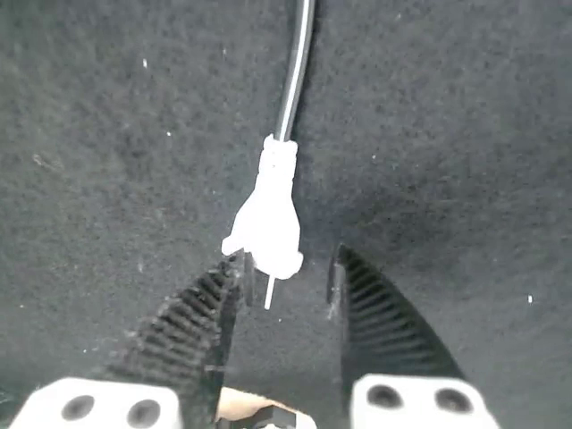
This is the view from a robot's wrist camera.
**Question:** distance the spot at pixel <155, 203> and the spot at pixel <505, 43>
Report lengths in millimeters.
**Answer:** 107 millimeters

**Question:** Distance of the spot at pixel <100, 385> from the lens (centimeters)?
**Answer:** 8.1 centimeters

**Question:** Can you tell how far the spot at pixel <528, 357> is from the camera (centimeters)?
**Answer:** 15.5 centimeters

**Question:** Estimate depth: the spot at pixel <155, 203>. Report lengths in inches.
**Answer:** 5.1 inches

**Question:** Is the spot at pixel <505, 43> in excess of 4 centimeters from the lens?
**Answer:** yep

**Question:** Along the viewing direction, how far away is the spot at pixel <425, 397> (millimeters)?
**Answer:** 78 millimeters

